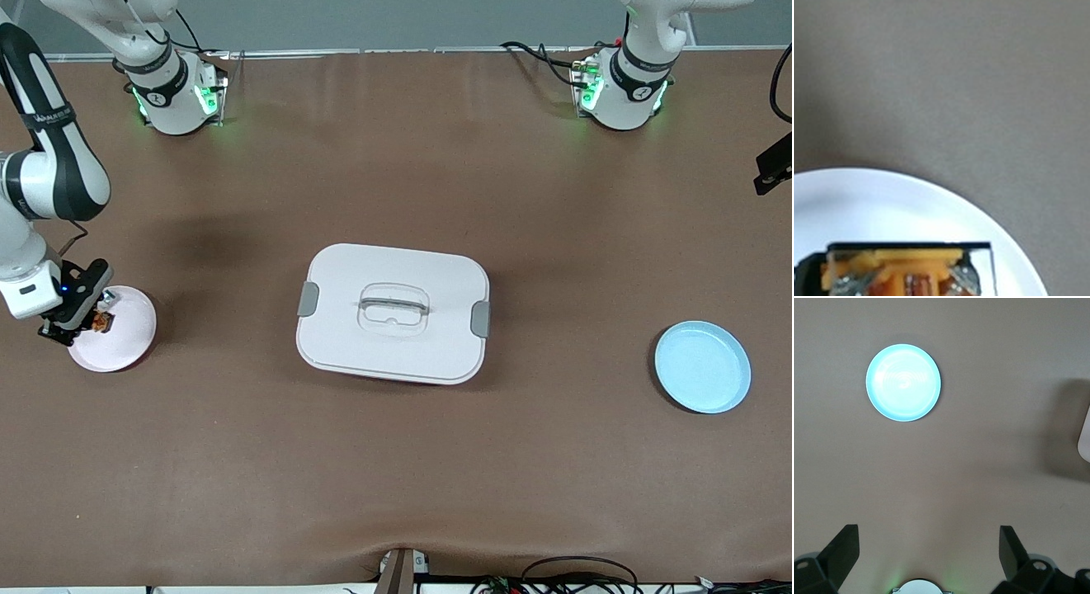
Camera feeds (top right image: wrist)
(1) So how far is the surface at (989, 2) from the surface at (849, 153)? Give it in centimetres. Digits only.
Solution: 9.0
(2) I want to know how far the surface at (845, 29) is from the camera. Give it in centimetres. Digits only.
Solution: 25.7
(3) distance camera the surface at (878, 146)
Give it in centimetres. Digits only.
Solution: 25.9
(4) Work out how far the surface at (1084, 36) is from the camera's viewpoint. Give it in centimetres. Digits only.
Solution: 27.2
